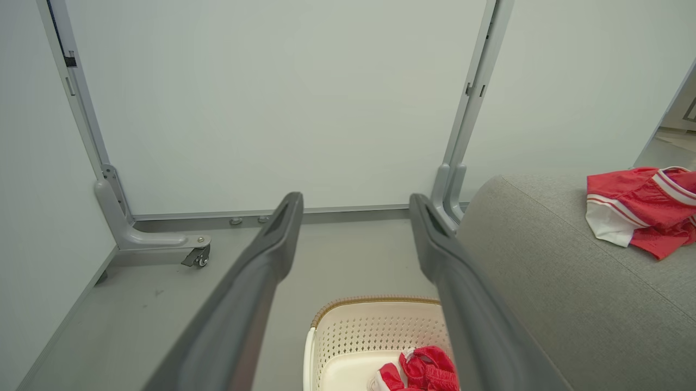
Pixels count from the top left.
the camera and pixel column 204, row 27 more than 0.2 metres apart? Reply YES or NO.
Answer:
YES
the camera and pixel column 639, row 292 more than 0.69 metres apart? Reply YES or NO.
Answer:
NO
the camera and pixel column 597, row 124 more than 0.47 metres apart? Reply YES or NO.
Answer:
YES
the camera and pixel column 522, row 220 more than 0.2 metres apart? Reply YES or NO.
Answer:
YES
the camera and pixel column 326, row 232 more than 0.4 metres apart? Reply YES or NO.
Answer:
YES
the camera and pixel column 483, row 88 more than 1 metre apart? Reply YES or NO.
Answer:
NO
